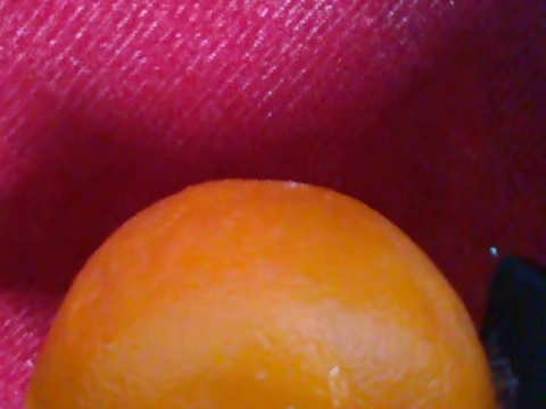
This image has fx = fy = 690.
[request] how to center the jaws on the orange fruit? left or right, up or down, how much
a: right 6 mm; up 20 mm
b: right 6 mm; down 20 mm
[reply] a
